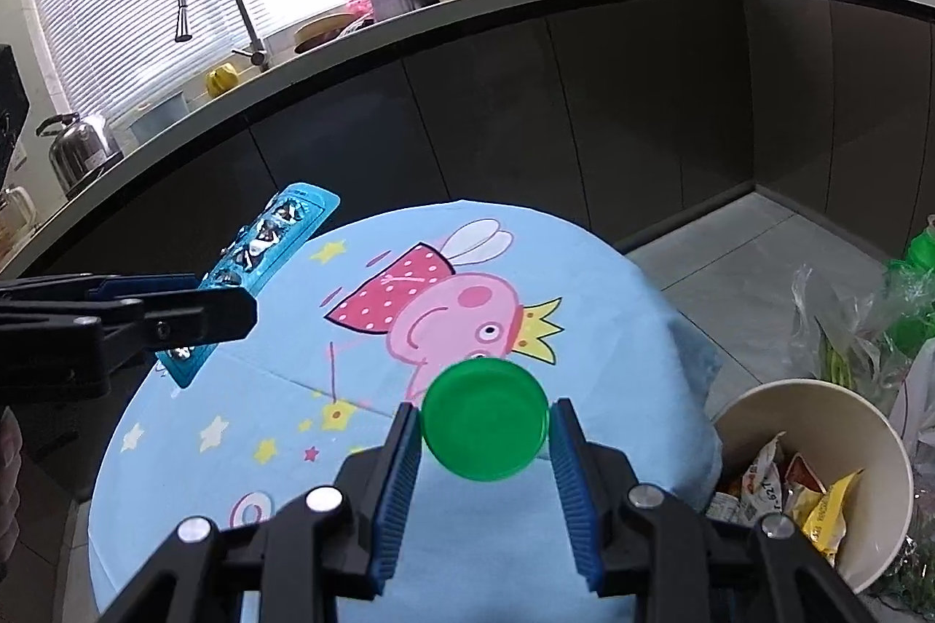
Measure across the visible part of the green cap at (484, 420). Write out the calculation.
Real size ≈ 3.7 cm
Edge pixels: (484, 357), (484, 480)
Size in the image = 480 - 357 = 123 px
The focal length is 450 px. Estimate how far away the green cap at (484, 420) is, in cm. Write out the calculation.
Depth = focal length * real size / size in the image = 450 * 3.7 / 123 = 13.5 cm
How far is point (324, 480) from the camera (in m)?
0.26
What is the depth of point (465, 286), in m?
0.38
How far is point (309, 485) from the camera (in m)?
0.26
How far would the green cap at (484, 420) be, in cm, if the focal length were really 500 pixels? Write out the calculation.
Depth = focal length * real size / size in the image = 500 * 3.7 / 123 = 15.0 cm
